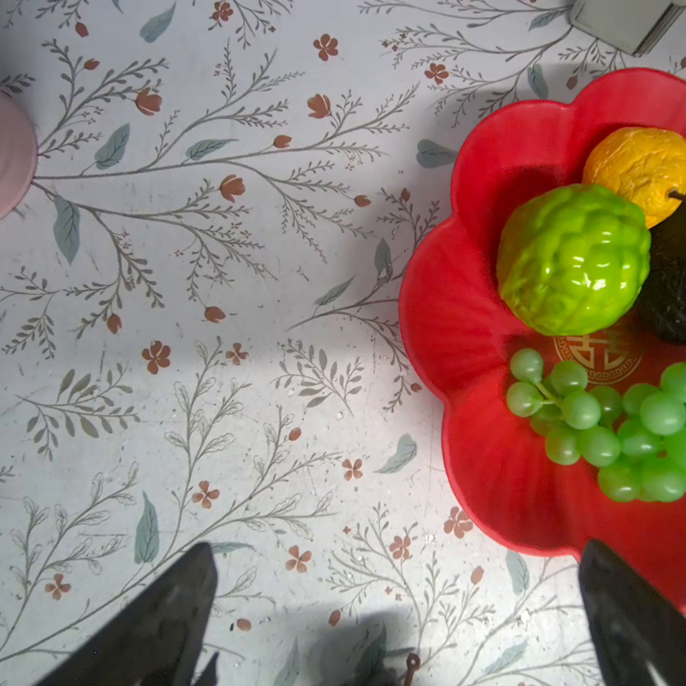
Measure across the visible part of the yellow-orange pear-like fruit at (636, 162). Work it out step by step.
Real size ≈ 4.6 cm
Edge pixels: (603, 139), (679, 192)
Apparent size = √((679 - 603)² + (192 - 139)²) = 93 px
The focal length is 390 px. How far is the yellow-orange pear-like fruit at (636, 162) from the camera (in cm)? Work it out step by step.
Depth = focal length × real size / apparent size = 390 × 4.6 / 93 = 19.3 cm
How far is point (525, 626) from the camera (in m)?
0.221
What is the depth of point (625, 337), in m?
0.240
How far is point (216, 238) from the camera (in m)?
0.235
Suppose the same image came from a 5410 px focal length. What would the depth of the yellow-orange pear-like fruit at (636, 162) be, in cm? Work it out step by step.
Depth = focal length × real size / apparent size = 5410 × 4.6 / 93 = 267.6 cm
